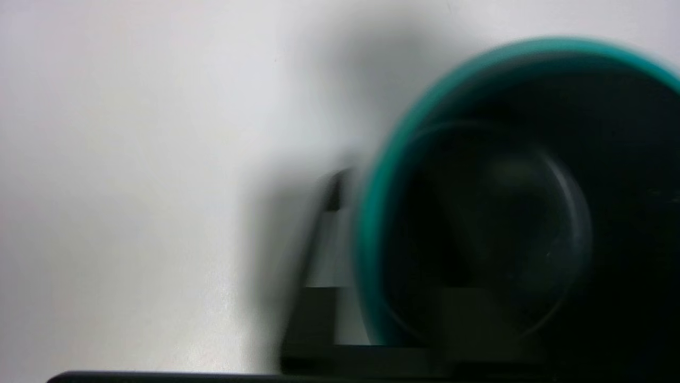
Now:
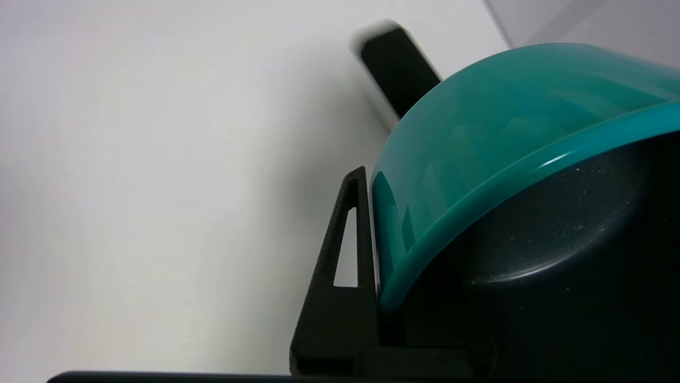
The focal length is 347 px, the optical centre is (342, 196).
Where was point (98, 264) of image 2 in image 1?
out of view
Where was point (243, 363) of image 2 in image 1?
out of view
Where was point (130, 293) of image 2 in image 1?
out of view
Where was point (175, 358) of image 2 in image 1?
out of view
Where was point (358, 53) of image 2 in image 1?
out of view
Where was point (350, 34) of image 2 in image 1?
out of view
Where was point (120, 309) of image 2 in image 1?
out of view
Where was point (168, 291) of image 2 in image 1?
out of view
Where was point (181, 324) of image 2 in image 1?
out of view
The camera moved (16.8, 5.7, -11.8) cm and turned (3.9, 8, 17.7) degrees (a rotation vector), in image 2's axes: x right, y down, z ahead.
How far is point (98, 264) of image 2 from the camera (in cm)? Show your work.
Same point in image 1: out of view, so can't triangulate
Depth ≈ 25.6 cm
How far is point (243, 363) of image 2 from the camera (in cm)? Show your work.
Same point in image 1: out of view, so can't triangulate
Depth ≈ 26.3 cm
